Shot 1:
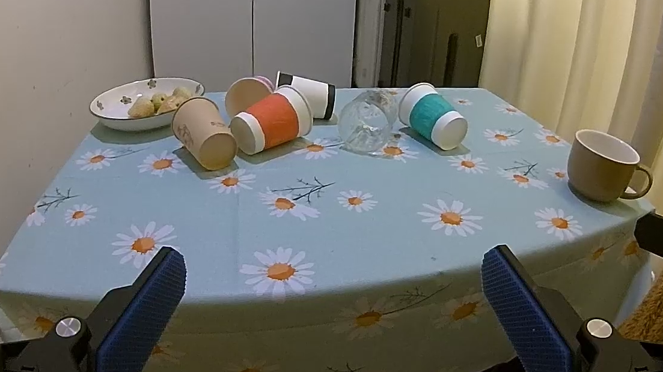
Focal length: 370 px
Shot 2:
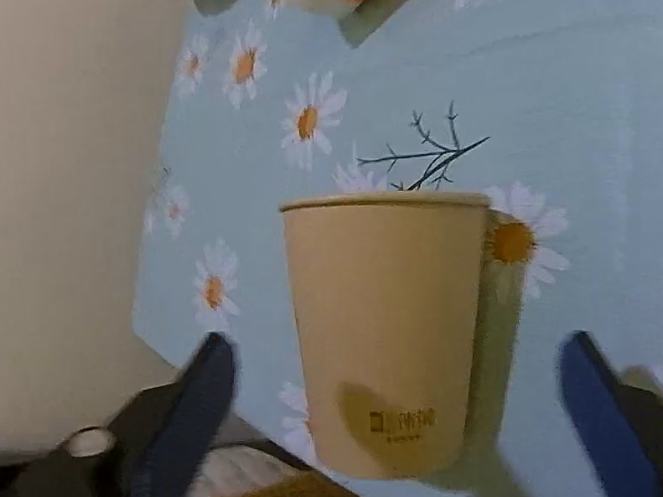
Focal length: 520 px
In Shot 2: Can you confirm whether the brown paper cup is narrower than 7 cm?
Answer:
yes
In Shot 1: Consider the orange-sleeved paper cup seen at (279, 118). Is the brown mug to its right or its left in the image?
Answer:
right
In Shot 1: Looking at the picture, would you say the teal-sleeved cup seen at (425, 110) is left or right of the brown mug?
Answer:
left
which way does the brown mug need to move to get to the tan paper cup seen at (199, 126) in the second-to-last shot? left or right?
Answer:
left
